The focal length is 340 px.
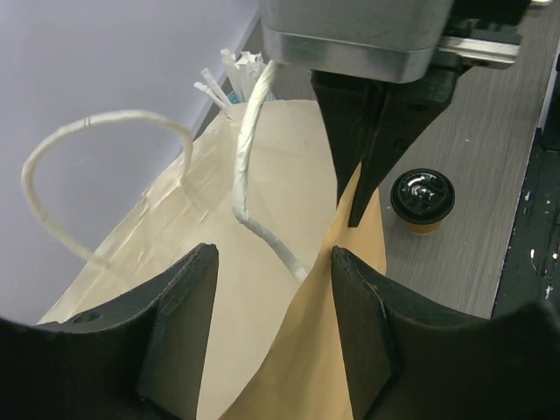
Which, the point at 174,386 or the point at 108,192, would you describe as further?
the point at 108,192

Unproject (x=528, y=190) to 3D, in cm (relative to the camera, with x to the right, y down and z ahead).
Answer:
(39.8, -3.5, 54.4)

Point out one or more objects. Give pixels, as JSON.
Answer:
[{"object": "white handle", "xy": [241, 175]}]

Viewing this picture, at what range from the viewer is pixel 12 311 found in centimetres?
63.4

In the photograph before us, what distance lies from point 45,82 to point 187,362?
0.679 m

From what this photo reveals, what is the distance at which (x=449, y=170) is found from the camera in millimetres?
604

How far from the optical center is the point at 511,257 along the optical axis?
0.516 meters

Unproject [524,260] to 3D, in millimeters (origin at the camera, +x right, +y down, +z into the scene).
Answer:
(365, 73, 508)

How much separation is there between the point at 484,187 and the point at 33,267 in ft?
2.717

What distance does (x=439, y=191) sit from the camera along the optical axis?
486 millimetres

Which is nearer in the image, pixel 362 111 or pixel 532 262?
pixel 362 111

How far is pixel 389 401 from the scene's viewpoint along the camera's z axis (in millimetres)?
75

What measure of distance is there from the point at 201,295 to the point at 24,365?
0.076 meters

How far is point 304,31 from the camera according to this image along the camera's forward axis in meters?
0.086

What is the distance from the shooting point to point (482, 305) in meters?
0.505

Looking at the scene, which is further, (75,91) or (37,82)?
(75,91)

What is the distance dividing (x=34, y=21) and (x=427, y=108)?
26.93 inches

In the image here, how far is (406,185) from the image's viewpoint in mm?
505
